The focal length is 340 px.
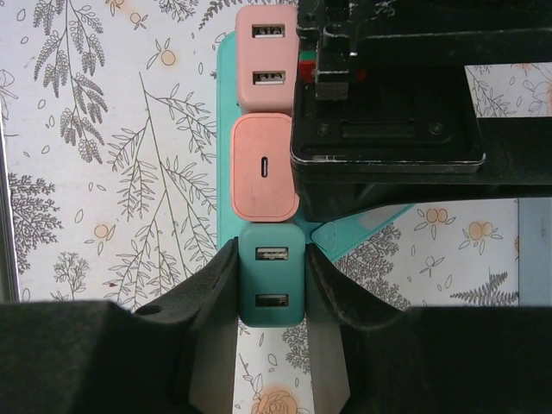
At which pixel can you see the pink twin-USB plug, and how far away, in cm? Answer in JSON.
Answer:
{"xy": [266, 44], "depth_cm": 13.1}

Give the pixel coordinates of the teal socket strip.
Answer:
(226,146)

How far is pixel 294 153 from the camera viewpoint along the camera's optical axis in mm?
96

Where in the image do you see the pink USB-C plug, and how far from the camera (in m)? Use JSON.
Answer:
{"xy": [265, 169], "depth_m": 0.132}

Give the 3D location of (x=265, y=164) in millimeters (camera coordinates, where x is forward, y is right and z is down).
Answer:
(133, -5, -16)

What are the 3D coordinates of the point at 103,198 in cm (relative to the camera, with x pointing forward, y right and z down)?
(19.1, -9.9, -0.4)

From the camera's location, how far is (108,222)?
7.56 inches

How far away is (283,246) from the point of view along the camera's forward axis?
0.128 metres

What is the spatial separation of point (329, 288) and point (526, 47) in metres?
0.079

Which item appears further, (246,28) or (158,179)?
(158,179)

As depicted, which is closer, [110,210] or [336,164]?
[336,164]

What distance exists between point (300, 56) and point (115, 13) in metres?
0.146

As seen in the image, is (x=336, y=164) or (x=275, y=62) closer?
(x=336, y=164)

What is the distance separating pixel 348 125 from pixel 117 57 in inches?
6.25

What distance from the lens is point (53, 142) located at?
0.186 meters

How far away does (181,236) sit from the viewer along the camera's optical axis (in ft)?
0.656

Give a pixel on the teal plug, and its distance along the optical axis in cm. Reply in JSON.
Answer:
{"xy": [272, 276], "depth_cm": 12.6}

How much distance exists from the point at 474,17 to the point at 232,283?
0.092 meters

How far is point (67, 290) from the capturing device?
188 mm

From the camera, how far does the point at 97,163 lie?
0.190 metres

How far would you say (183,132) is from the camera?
19.9 centimetres
